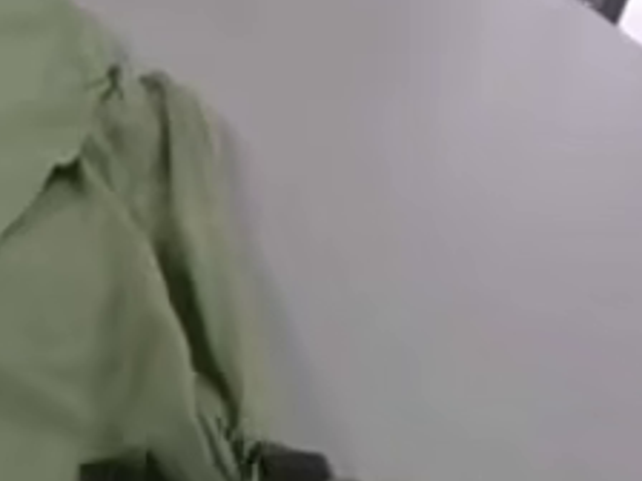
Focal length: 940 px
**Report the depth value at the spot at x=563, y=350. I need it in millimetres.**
328 mm

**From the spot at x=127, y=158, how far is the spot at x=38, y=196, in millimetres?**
40 mm

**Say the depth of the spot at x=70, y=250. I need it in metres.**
0.296 m

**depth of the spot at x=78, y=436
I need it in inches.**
9.6 in

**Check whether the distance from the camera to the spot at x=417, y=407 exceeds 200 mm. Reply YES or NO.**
YES

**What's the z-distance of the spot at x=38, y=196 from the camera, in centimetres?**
31.2 cm

